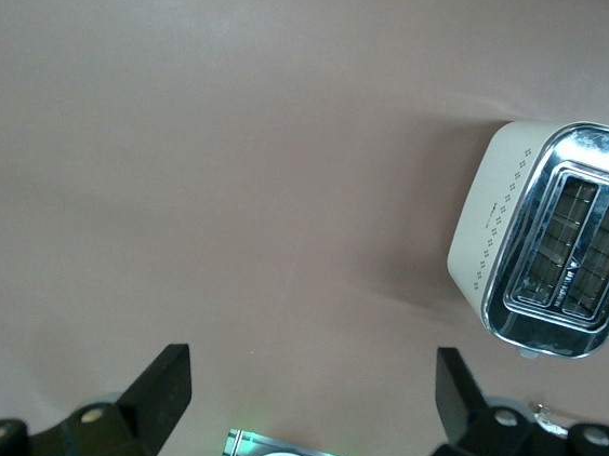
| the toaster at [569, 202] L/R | right |
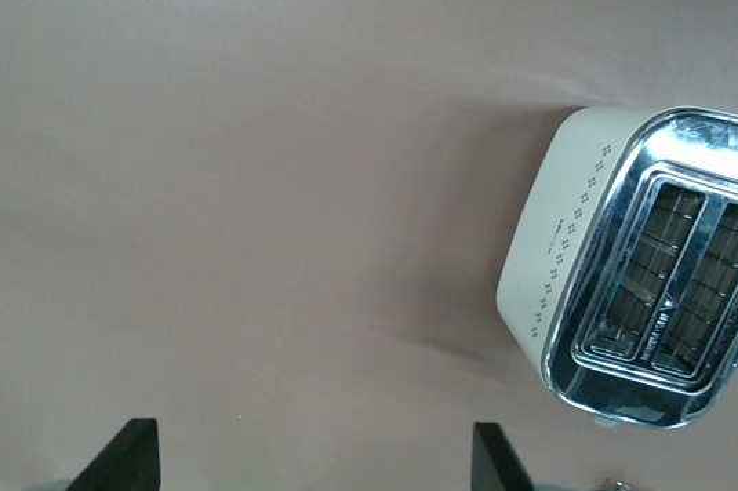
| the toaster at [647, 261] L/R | right |
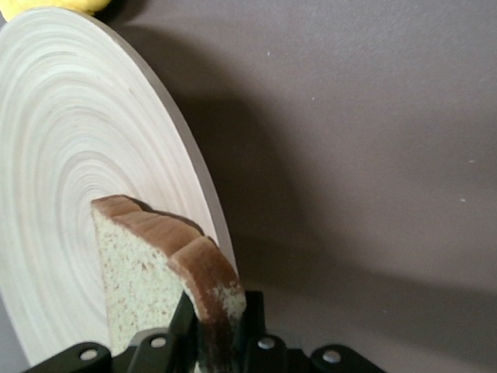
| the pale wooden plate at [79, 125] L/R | left |
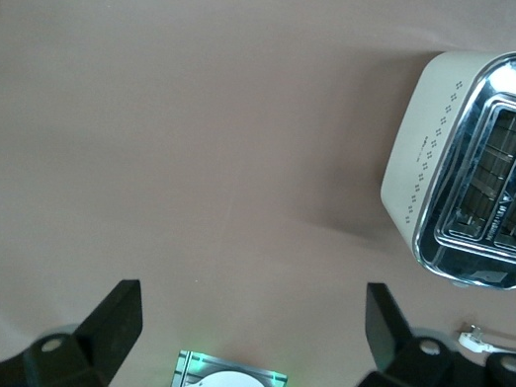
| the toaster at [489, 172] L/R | right |
